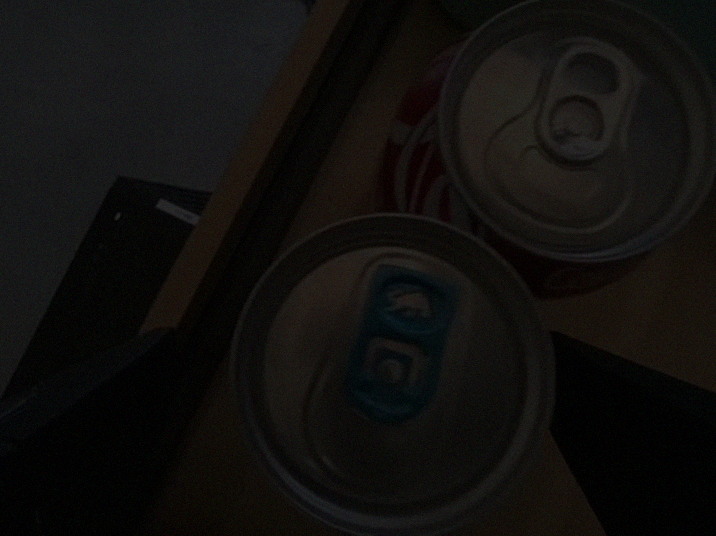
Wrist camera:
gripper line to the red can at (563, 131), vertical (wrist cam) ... 4.9 cm up
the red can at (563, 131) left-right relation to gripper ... right
